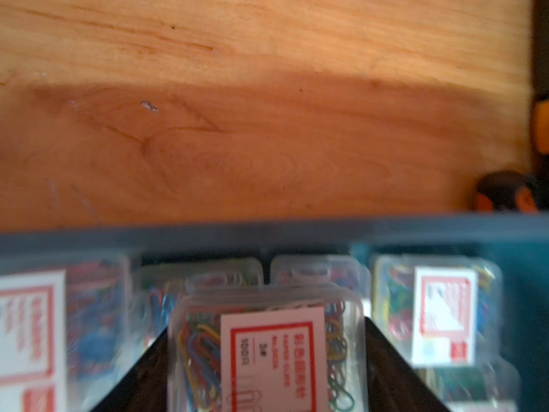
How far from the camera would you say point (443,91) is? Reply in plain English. 0.151 m, roughly.
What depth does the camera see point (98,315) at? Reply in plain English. About 0.085 m.
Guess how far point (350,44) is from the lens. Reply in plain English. Somewhere near 0.143 m.
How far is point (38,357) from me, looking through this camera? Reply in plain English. It's roughly 0.081 m from the lens.
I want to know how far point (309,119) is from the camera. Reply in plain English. 0.142 m.
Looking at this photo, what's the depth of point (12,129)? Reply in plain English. It's about 0.123 m away.
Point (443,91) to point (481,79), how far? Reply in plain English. About 0.029 m apart.
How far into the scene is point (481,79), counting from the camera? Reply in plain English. Its depth is about 0.154 m.
